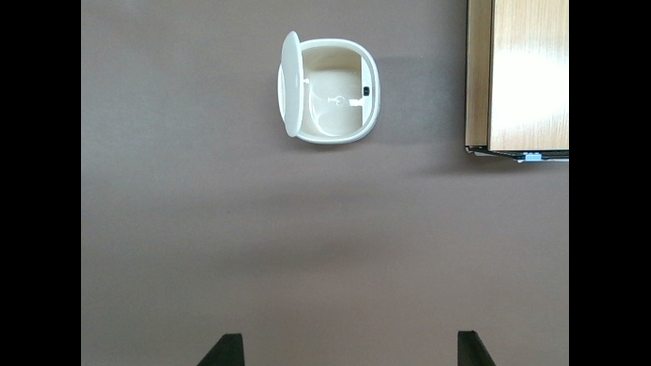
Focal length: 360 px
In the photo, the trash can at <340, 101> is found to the left of the gripper.
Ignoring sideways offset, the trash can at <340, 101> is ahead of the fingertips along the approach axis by 0.37 meters.
